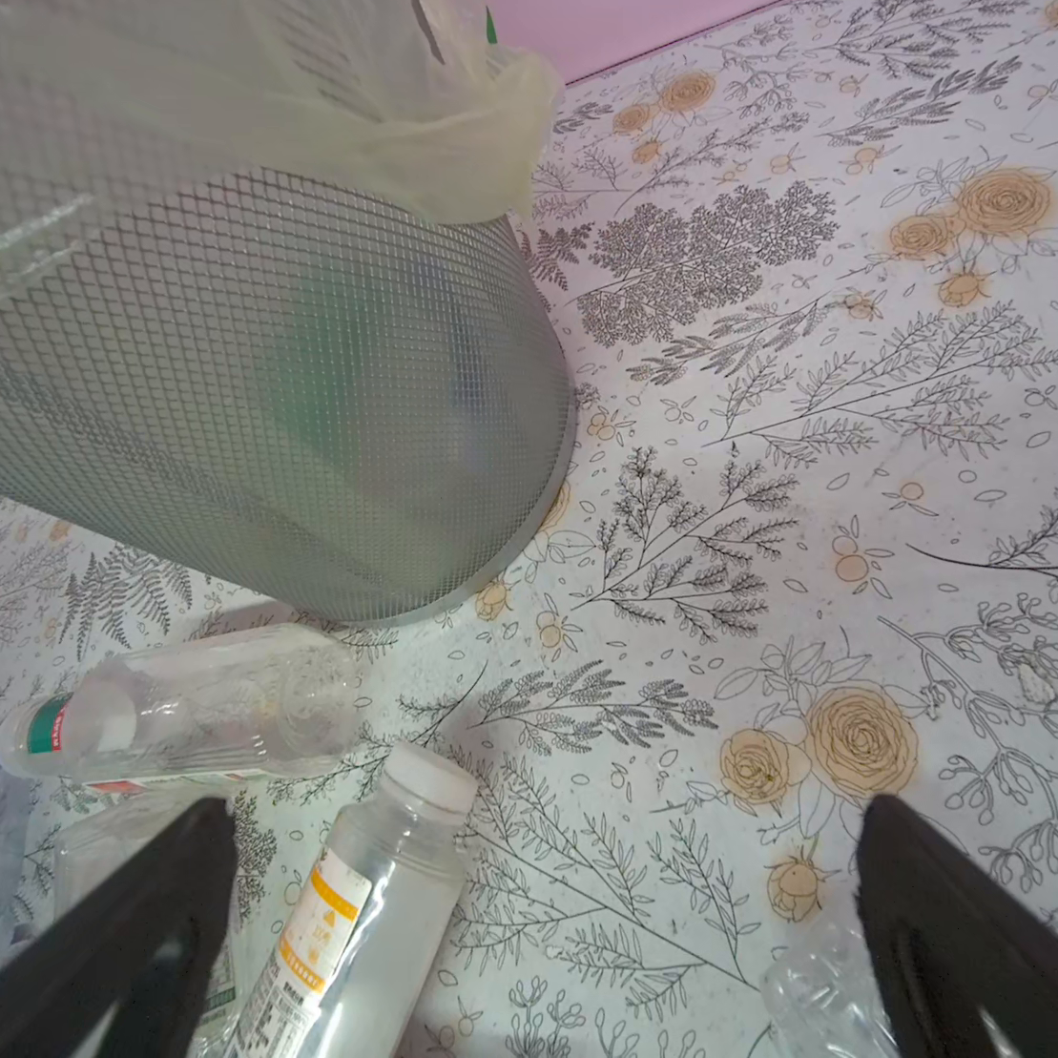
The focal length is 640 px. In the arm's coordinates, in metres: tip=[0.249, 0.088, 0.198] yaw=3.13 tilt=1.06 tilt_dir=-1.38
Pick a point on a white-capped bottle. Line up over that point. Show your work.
White-capped bottle: at (343, 976)
Where the gripper would land: (717, 883)
Gap right in the picture ≈ -0.130 m
Gap up in the picture ≈ -0.028 m
Picture right, in the arm's axes = (cos(yaw), sin(yaw)) = (cos(3.13), sin(3.13)) = (-1.000, 0.012)
Picture up, in the arm's axes = (-sin(yaw), cos(yaw)) = (-0.012, -1.000)
Move = gap right * picture right + gap up * picture up = -0.130 * (-1.000, 0.012) + (-0.028) * (-0.012, -1.000) = (0.130, 0.026) m
Goal = tip + move = (0.249, 0.088) + (0.130, 0.026) = (0.379, 0.114) m
Length of the move = sqrt(0.130^2 + 0.026^2) = 0.133 m
Lined up before the move (within 0.02 m)? 0.133 >= 0.02, so no
